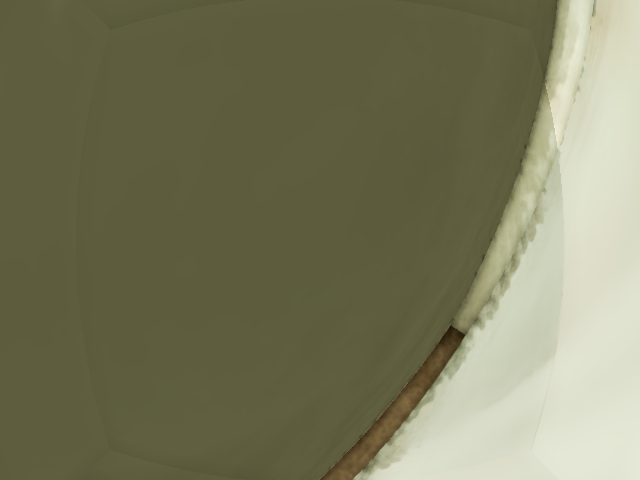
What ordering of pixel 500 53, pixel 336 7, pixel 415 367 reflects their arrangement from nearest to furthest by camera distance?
pixel 336 7 < pixel 500 53 < pixel 415 367

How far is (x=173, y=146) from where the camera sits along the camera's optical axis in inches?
3.50

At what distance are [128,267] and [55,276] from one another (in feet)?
0.090

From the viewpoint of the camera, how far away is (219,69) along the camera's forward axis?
0.087m

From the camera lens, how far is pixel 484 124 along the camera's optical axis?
345 millimetres

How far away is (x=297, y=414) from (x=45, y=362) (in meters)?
0.301

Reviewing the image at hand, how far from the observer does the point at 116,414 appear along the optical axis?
115 millimetres

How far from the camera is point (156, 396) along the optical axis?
13.3 cm

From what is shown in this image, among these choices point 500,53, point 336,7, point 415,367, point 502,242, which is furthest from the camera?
point 415,367

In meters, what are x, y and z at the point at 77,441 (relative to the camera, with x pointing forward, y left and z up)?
(0.099, 0.123, -0.102)

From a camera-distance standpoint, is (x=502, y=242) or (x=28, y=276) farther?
(x=502, y=242)

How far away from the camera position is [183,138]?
9.0cm

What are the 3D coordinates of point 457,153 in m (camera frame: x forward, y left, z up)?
(0.305, -0.149, 0.094)

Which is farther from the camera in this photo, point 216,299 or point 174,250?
point 216,299

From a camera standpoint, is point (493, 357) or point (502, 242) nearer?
point (493, 357)

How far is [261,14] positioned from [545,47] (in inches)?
36.27

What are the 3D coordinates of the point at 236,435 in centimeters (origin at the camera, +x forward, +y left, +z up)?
(22.9, 7.4, -17.2)

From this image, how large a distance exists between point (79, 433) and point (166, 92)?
6.27 inches

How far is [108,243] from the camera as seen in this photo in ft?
0.280

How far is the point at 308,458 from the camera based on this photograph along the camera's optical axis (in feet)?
1.862

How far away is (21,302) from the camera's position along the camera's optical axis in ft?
0.214

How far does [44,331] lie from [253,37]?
4.95 inches

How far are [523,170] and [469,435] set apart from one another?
3.975 feet
